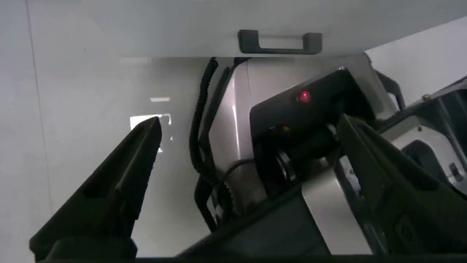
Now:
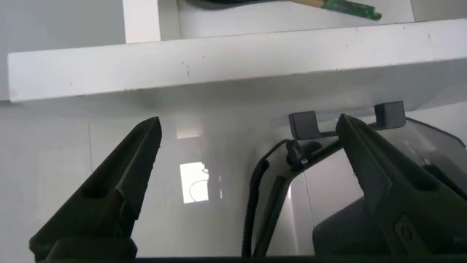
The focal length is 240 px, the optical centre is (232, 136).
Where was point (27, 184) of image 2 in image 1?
out of view
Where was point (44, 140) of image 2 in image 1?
out of view
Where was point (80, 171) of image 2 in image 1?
[27, 65]
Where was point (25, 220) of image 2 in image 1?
out of view
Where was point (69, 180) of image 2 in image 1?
[14, 73]
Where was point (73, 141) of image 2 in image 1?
[15, 31]
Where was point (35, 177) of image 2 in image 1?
out of view
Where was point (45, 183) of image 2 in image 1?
out of view
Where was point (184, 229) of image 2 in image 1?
hidden
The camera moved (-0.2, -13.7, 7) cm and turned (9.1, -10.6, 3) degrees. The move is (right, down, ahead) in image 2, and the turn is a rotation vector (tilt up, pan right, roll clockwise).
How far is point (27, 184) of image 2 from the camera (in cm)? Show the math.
In image 1: out of view, so can't triangulate
Estimated depth: about 58.7 cm
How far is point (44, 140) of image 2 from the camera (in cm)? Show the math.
In image 1: out of view, so can't triangulate
Estimated depth: about 59.8 cm
